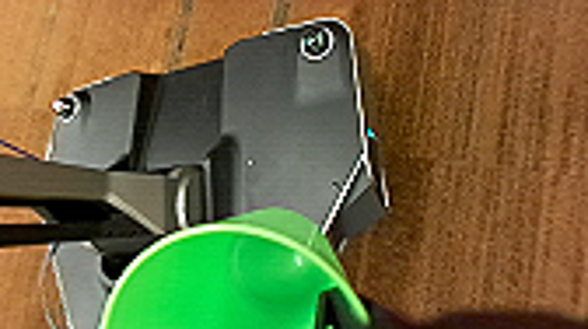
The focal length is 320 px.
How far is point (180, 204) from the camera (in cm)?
42.8
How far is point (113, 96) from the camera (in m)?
0.616
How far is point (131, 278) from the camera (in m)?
0.139
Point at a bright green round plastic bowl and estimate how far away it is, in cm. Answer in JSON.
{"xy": [236, 274], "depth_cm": 17.4}
